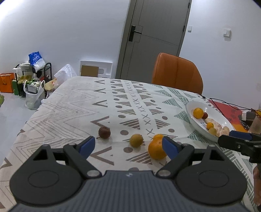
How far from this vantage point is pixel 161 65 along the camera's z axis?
72.6cm

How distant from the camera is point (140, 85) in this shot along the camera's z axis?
1.688ft

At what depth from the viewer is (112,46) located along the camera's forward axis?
146.9 centimetres

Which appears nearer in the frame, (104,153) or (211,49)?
(104,153)

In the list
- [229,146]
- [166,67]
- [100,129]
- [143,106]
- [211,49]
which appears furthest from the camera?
[211,49]

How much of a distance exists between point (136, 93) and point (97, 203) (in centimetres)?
40.6

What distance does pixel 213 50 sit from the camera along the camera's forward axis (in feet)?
3.173

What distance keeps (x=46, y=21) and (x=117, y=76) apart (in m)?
1.399

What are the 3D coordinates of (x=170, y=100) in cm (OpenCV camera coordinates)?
(15.6, -3.1, 43.6)

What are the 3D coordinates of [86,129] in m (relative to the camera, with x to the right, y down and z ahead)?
(-0.088, 0.042, 0.240)

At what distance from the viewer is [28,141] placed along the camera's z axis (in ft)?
0.558

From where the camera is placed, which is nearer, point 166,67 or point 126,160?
point 126,160

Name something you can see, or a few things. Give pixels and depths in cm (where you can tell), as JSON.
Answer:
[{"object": "small orange", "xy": [158, 136]}, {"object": "red mat", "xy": [228, 111], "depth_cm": 54.6}, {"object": "dark brown fruit", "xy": [104, 132], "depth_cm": 22.8}, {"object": "power strip", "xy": [248, 115]}, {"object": "white plate", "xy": [196, 124], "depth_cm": 28.6}, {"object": "yellow-green fruit", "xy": [136, 140], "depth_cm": 22.7}]

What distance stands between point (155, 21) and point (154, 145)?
1723 mm

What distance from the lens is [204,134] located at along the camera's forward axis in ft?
0.894

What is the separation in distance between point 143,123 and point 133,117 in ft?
0.096

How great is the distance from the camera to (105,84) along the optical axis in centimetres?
45.3

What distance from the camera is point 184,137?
28.0 cm
